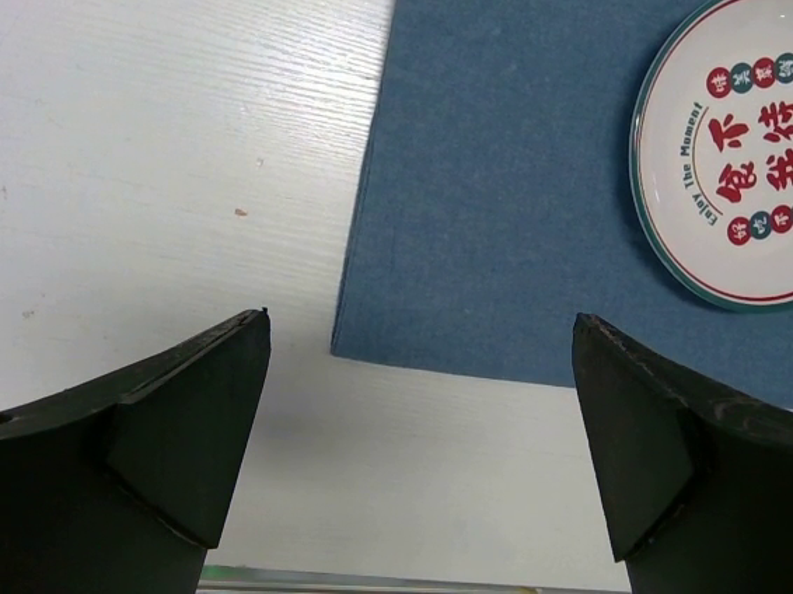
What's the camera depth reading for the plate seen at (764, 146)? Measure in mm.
The distance from the camera to the plate comes out to 350 millimetres.

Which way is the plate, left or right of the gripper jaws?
From the hand's current position, the plate is to the right.

